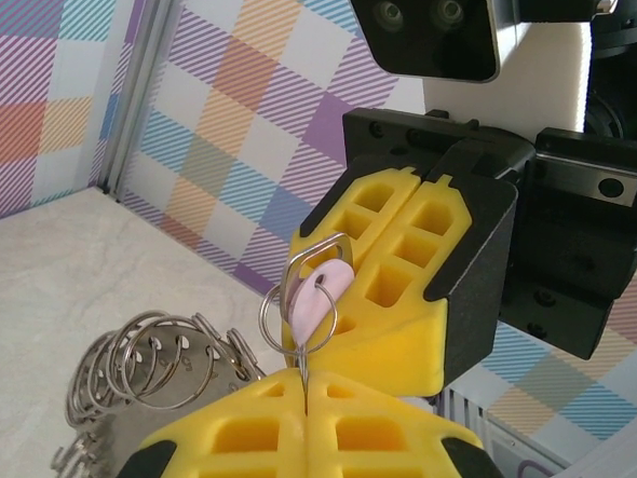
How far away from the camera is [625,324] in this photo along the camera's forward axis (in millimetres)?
659

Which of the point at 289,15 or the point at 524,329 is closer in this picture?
the point at 524,329

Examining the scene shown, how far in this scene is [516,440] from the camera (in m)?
0.746

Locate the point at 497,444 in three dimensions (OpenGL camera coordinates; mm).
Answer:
(299, -343, -718)

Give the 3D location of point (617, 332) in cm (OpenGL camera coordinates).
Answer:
(46.1, -14.5, -66.7)

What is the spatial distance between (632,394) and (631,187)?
762mm

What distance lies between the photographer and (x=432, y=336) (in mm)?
103

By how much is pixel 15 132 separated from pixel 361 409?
2.157ft

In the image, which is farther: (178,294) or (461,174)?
(178,294)

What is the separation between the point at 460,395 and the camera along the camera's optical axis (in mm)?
778

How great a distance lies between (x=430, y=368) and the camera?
0.109 m

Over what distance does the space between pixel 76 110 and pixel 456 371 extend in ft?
2.294

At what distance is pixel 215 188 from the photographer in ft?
2.508

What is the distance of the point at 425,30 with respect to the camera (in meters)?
0.113

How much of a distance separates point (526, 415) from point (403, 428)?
2.705ft

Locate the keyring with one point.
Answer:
[149, 362]

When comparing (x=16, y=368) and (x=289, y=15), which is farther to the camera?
(x=289, y=15)

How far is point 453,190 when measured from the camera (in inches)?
4.62
